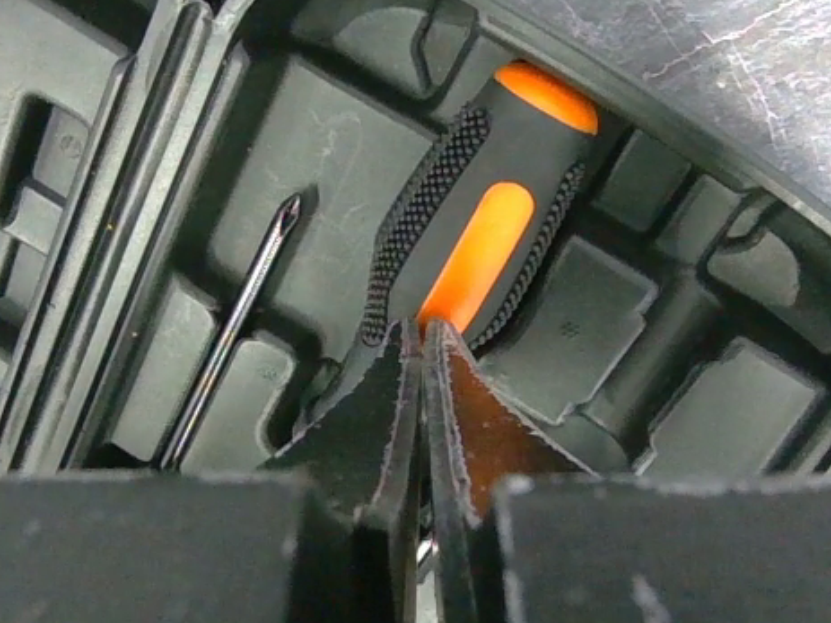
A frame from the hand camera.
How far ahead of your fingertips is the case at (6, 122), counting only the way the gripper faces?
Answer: About 1.9 inches
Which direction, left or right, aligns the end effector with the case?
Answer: Left
